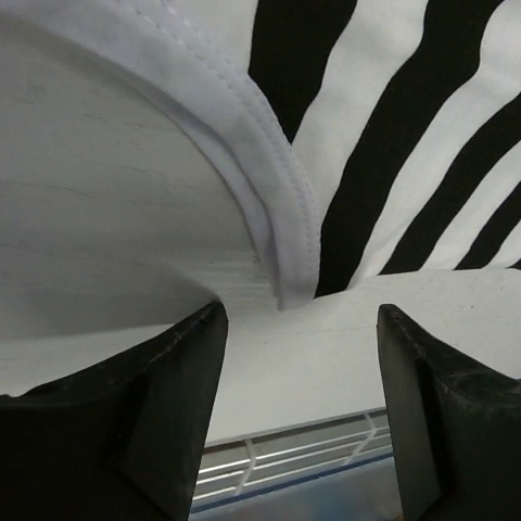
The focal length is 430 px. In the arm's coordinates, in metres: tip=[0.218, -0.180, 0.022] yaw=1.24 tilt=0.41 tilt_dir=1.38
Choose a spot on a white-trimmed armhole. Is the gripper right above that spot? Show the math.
White-trimmed armhole: pixel (140, 38)
Spot straight below the gripper: (291, 297)
Gap right in the image ≈ -0.026 m
Gap up in the image ≈ 0.091 m
Image right, in the arm's axes = (cos(yaw), sin(yaw)) = (cos(1.24), sin(1.24)) = (0.325, 0.946)
Image up, in the arm's axes = (-sin(yaw), cos(yaw)) = (-0.946, 0.325)
Move = gap right * image right + gap up * image up = -0.026 * (0.325, 0.946) + 0.091 * (-0.946, 0.325) = (-0.095, 0.005) m
New position = tip + move = (0.218, -0.180) + (-0.095, 0.005) = (0.123, -0.175) m
Length of the move = sqrt((-0.095)^2 + 0.005^2) = 0.095 m
Lined up (within 0.02 m)? 0.095 >= 0.02, so no
